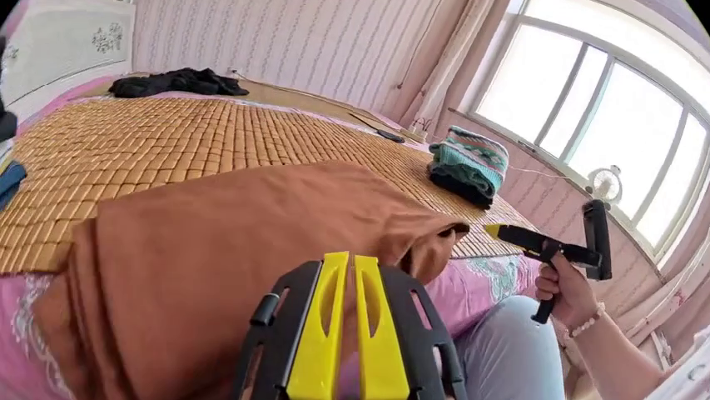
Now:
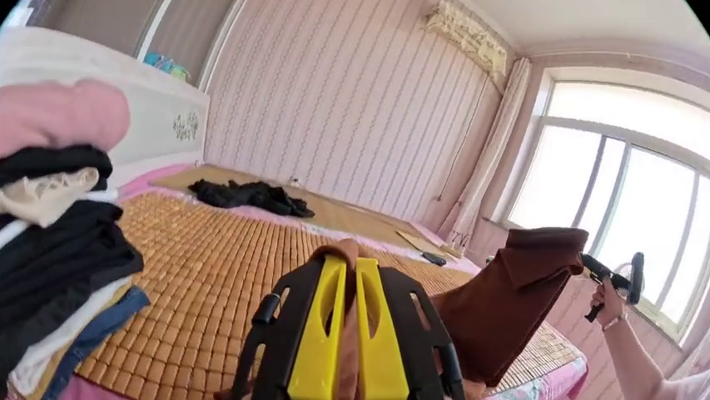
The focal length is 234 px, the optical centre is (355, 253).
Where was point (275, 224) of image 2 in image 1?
[198, 100]
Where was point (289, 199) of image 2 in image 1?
[216, 77]
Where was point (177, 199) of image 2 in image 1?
[93, 101]
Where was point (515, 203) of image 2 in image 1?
[484, 96]
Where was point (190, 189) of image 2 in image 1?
[109, 92]
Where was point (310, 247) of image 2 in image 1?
[233, 112]
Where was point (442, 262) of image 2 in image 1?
[400, 140]
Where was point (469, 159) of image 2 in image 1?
[433, 48]
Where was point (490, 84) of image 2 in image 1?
out of view
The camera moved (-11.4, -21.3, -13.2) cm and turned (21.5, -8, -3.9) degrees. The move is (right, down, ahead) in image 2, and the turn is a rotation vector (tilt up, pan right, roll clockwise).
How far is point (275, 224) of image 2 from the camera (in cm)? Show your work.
Match in image 1: (198, 100)
Lens distortion: too large to triangulate
Depth ≈ 114.2 cm
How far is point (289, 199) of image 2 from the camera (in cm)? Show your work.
Match in image 1: (216, 77)
Lens distortion: too large to triangulate
Depth ≈ 136.2 cm
